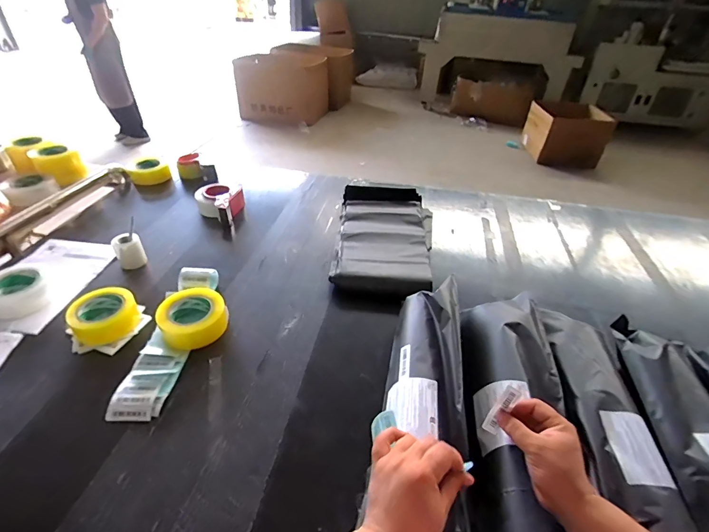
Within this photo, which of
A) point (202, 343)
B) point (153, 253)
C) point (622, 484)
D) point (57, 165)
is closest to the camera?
point (622, 484)

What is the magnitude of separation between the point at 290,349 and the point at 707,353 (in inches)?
30.12

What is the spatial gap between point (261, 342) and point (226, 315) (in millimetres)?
94

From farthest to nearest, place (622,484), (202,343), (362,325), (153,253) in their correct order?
1. (153,253)
2. (362,325)
3. (202,343)
4. (622,484)

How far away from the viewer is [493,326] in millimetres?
693

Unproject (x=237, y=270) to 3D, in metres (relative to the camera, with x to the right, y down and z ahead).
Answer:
(-0.288, 0.011, 0.926)

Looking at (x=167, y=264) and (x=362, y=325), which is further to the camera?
(x=167, y=264)

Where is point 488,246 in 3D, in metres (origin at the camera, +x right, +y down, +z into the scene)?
(0.388, -0.057, 1.089)

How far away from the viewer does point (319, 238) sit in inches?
41.34

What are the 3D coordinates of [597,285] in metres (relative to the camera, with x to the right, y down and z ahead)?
(0.681, 0.054, 1.056)

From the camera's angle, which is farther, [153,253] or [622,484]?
[153,253]

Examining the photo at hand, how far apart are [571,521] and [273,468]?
1.272ft

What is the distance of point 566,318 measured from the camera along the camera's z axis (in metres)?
0.70

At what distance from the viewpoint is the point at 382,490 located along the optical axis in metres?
0.37

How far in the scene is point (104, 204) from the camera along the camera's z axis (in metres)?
1.18

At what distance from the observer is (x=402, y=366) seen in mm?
625

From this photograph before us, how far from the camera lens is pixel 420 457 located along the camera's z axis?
38.6 cm

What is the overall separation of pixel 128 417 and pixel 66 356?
0.22 metres

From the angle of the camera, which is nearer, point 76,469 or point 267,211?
point 76,469

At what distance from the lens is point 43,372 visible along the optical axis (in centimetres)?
68.2

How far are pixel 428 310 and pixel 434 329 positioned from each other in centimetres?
5.3

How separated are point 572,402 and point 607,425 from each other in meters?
0.05

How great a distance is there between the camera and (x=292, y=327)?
78.3 cm
